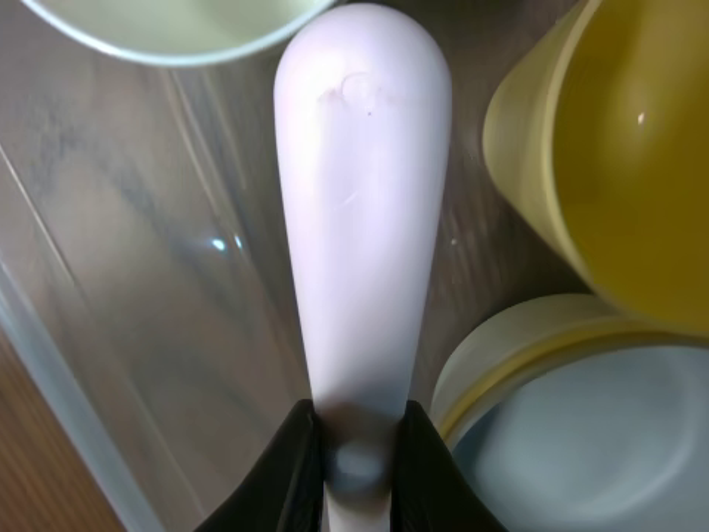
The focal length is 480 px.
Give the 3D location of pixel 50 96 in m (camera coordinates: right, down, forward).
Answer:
(-0.108, -0.060, 0.168)

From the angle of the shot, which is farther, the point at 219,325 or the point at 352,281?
the point at 219,325

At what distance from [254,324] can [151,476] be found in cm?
9.3

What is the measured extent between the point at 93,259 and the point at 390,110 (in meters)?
0.17

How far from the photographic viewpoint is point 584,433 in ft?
0.61

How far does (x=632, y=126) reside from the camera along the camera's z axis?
0.16m

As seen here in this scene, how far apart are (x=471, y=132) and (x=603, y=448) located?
5.17 inches

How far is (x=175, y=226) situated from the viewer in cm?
18.2

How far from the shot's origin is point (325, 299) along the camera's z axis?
0.07 meters

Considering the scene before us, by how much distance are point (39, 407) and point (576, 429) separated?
0.23 m

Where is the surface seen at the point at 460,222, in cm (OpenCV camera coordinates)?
(4.0, -1.6, 18.0)

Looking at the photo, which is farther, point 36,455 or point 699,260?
point 36,455

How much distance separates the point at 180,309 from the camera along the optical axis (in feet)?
0.63

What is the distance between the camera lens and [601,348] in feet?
0.42

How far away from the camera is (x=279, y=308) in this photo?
192mm

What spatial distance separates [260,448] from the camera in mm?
213

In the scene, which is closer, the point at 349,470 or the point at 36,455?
the point at 349,470
